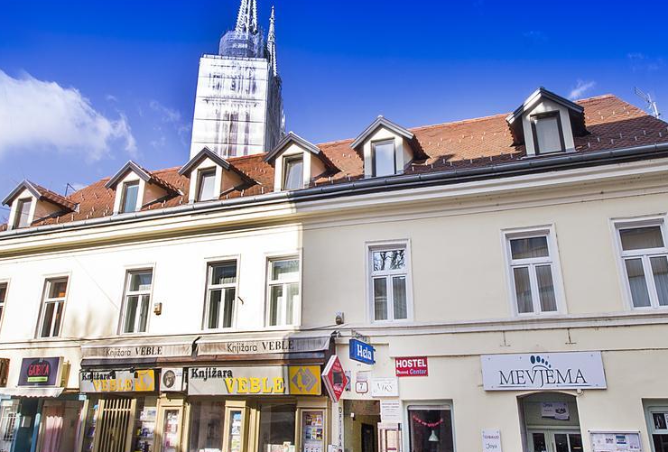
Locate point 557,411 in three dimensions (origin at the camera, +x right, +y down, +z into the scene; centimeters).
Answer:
(434, 361, 1063)

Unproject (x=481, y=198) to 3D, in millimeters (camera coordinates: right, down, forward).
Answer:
(3287, -627, 12180)

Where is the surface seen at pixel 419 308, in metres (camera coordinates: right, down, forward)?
(1.86, 1.79, 11.93)

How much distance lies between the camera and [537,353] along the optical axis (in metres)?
10.7

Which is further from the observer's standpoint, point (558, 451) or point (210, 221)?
point (210, 221)

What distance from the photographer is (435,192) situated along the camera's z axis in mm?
12339

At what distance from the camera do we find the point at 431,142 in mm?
15873

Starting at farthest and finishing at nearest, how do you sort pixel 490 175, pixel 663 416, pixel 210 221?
pixel 210 221 > pixel 490 175 > pixel 663 416

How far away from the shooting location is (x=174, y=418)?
13196mm

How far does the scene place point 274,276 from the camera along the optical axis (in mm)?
13713

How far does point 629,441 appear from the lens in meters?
9.86

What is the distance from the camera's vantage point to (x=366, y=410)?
483 inches

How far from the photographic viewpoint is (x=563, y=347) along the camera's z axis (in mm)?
10666

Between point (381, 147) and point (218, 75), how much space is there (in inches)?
1645

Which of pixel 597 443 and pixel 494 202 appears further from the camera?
pixel 494 202

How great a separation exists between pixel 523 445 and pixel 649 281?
4.06 meters

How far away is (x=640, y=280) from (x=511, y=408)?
362 centimetres

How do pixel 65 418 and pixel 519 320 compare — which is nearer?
pixel 519 320

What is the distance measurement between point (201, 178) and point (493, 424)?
33.4 ft

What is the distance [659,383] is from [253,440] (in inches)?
329

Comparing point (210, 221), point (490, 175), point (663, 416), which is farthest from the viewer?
point (210, 221)

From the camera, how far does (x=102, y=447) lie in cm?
1357

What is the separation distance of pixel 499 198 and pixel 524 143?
199cm
